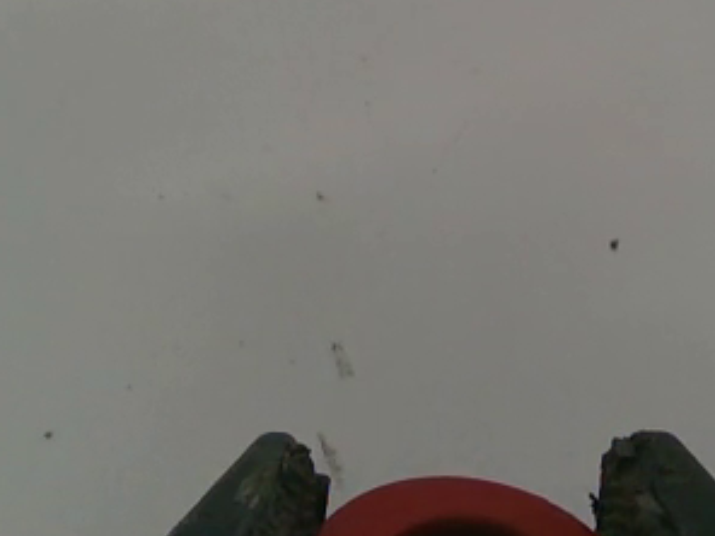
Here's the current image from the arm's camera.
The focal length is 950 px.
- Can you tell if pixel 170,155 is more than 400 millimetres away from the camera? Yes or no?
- No.
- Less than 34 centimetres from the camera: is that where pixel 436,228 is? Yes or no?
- Yes.
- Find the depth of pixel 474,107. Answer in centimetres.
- 26.6 centimetres.
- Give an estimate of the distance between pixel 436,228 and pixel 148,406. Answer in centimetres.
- 8.2 centimetres.
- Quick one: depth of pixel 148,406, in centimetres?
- 22.1 centimetres.
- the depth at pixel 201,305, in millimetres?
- 235 millimetres.
